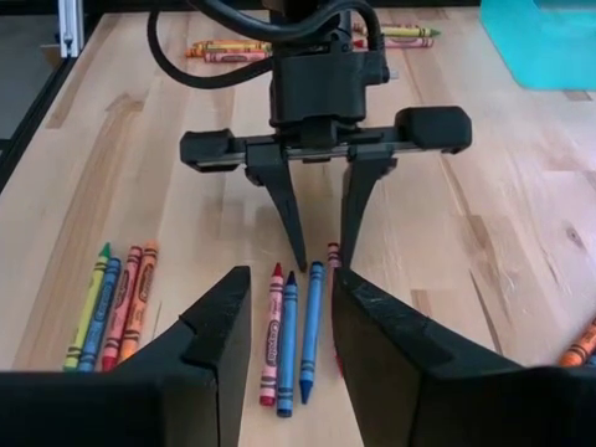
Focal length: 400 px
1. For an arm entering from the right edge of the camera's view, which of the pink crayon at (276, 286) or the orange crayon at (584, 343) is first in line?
The orange crayon
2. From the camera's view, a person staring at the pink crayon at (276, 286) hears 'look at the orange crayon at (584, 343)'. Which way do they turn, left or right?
Right
